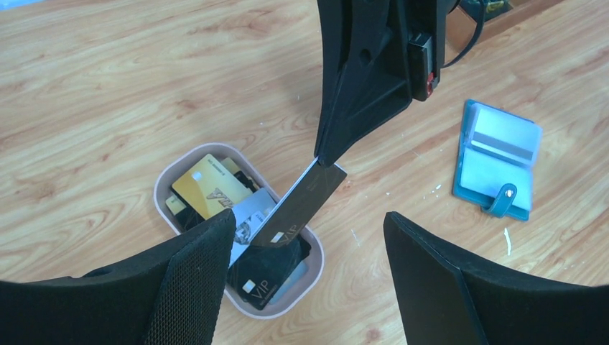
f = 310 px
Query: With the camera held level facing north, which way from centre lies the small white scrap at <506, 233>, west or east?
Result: East.
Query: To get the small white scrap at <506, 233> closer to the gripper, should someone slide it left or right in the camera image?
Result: Left.
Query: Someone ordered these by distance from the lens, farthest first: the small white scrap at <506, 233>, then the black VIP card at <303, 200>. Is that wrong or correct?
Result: Correct.
